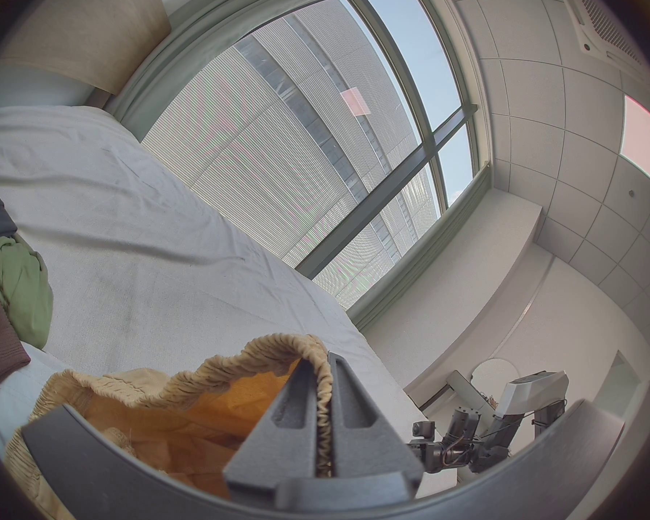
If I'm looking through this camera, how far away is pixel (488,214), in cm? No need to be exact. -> 191 centimeters.
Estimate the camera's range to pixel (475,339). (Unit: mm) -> 1926 millimeters.
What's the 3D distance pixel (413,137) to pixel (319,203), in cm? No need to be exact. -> 108 centimeters.
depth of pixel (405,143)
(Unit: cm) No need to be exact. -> 140 centimeters.
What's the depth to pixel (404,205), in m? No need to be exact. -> 1.64 meters.
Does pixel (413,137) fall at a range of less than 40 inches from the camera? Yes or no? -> No.
